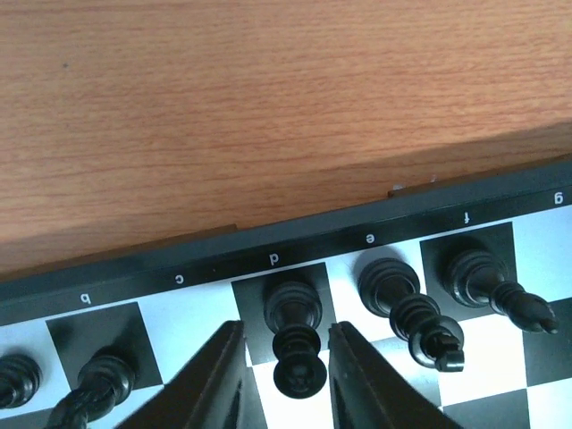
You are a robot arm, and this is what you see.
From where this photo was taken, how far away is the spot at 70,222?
That's 12.6 centimetres.
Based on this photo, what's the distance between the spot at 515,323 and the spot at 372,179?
About 6.2 centimetres apart.
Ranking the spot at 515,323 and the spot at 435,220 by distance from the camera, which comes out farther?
Looks like the spot at 435,220.
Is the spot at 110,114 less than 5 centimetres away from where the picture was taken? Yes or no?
No.
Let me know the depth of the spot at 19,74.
Close to 11.7 centimetres.
